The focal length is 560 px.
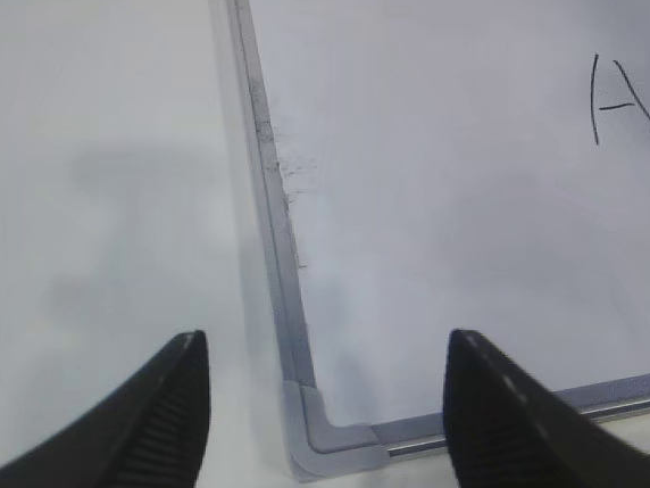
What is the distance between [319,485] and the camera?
0.28 meters

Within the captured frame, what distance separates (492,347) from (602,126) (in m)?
0.34

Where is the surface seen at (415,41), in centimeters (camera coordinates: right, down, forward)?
(6.9, -15.5, 42.5)

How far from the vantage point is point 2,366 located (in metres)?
0.30

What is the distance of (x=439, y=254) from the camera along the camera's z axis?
1.102 ft

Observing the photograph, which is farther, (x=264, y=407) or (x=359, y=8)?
(x=359, y=8)

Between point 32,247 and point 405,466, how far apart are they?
0.807 ft

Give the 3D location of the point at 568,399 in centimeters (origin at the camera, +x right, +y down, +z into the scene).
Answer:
(12.5, 8.0, 29.4)

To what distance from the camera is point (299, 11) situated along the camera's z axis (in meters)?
0.44

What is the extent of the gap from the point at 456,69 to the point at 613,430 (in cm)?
25.8

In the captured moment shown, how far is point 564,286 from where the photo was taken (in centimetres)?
32.7

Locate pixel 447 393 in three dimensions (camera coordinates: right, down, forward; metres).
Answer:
(0.025, 0.031, 0.119)

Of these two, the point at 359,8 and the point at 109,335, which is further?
the point at 359,8

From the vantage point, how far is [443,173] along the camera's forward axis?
1.198 feet

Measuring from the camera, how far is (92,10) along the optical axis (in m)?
0.44

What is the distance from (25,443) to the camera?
282 millimetres

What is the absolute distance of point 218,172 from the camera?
36.6cm

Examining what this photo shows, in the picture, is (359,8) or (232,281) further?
(359,8)

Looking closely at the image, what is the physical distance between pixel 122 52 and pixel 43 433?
0.900 ft

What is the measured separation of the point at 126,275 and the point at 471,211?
0.21 meters

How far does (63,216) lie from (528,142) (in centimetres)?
30.6
